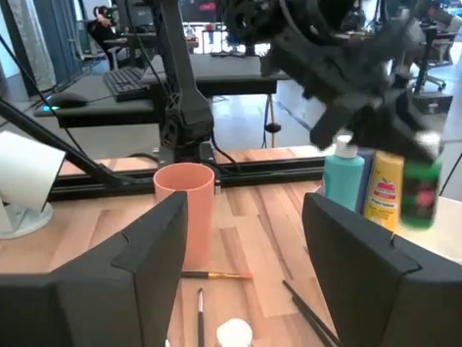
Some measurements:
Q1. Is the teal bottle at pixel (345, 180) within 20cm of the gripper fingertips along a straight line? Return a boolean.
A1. false

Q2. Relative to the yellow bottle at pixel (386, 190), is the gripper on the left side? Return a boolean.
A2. true

